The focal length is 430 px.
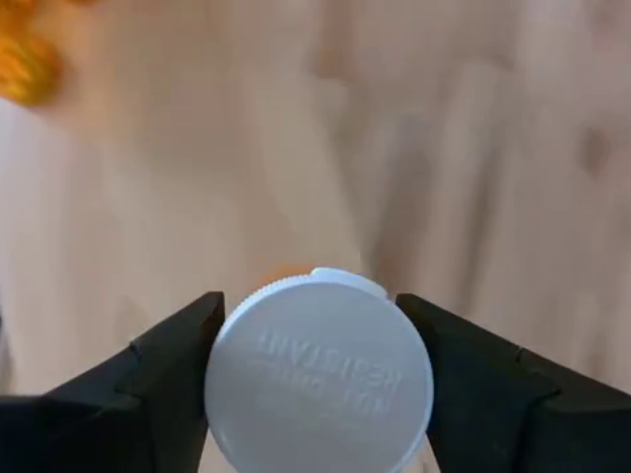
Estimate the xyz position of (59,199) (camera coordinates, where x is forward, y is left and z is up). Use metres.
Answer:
(0.223, 0.142, 0.021)

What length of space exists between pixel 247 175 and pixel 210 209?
0.026m

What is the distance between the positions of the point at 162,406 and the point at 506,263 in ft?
0.723

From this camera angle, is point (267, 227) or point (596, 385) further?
point (267, 227)

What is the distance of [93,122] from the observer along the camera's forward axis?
223 mm

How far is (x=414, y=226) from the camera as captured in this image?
233mm

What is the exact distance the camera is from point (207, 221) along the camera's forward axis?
22.0 cm

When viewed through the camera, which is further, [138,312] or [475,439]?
[138,312]

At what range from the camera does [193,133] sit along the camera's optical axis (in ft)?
0.724

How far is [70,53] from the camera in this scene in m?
0.223

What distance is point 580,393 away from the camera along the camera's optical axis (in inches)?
2.44

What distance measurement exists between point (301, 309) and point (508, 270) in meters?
0.194

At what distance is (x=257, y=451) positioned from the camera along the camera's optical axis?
7.8 centimetres

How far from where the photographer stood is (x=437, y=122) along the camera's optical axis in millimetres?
236

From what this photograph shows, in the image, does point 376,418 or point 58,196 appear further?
point 58,196

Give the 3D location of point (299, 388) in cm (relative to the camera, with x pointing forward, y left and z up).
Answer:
(7.8, 0.3, -2.8)

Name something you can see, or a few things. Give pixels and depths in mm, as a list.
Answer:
- medicine bottle (318, 372): 78 mm

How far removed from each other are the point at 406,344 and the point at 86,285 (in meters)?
0.203
